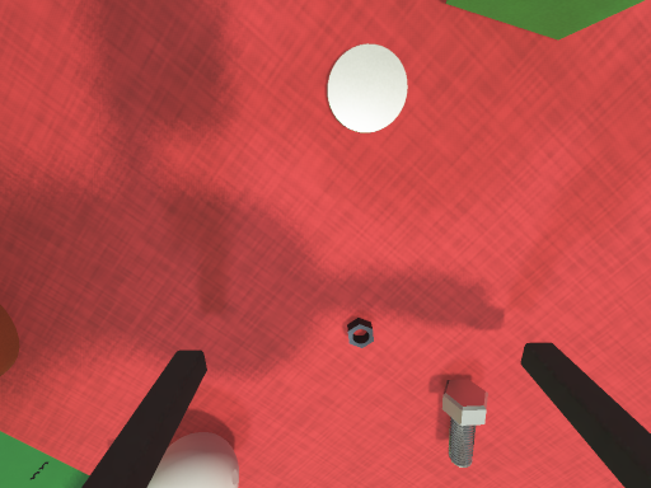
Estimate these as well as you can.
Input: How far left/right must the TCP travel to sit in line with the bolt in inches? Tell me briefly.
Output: Something like 1.6 in right.
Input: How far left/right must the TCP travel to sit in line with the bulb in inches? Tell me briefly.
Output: Something like 2.4 in left.
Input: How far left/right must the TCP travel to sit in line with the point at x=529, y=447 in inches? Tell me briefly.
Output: Something like 3.2 in right.
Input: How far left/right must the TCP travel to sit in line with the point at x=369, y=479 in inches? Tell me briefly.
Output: Something like 0.3 in right.
